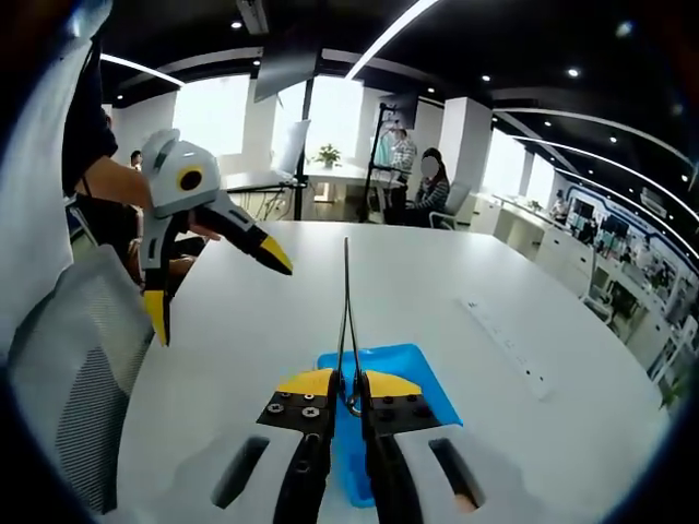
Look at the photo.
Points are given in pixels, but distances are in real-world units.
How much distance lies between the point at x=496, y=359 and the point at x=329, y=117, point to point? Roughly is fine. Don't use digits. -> Four hundred twenty-four centimetres
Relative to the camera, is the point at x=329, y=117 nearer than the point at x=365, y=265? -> No
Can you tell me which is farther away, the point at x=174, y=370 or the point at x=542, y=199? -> The point at x=542, y=199
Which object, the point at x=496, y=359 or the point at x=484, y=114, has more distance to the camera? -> The point at x=484, y=114
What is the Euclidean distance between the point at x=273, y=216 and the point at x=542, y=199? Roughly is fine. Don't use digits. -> Five hundred eighty-eight centimetres
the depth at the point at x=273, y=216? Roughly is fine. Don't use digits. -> Three hundred nine centimetres
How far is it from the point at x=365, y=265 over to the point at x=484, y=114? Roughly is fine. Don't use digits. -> Four hundred fifty centimetres
